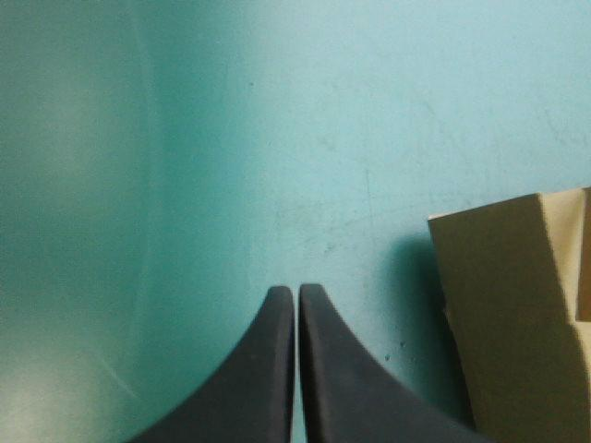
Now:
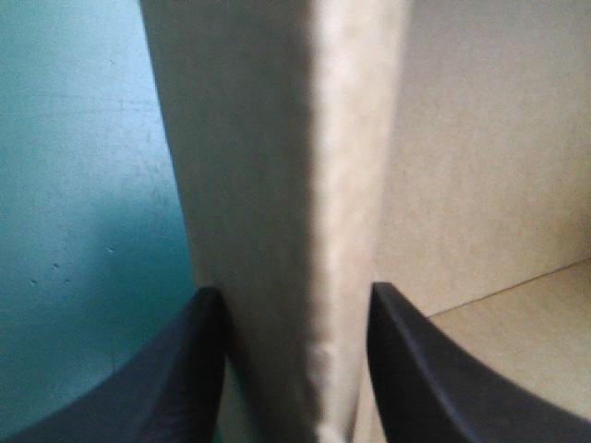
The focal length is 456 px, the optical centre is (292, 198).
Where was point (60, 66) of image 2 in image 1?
[401, 187]
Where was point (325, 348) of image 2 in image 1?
moved
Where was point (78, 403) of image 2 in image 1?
on the gripper
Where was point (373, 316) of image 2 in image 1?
on the gripper
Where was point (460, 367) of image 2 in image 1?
on the gripper
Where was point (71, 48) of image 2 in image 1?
[407, 170]
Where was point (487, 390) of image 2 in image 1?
on the gripper
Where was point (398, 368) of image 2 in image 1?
on the gripper
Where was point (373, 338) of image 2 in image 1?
on the gripper
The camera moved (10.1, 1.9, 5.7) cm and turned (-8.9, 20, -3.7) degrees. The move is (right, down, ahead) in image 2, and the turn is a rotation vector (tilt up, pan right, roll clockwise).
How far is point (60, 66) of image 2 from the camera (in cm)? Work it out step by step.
Match in image 1: (401, 187)
Lens distortion: small
Corrected for the turn = (401, 187) rotated by (8.9, -20, 3.7) degrees = (243, 118)
Parallax in x = 243 − 60 = 183 px
Pixels from centre = 243 − 292 = -49 px
Depth = (focal length × move right − pixels from centre × move ahead) / parallax = (456 × 10.1 − (-49) × 5.7) / 183 = (4605.6 − (-279.3)) / 183 = 4884.9 / 183 = 26.7 cm
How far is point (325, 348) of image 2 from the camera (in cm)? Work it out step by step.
Match in image 1: it moved, so can't triangulate
Estimated depth ≈ 8.5 cm
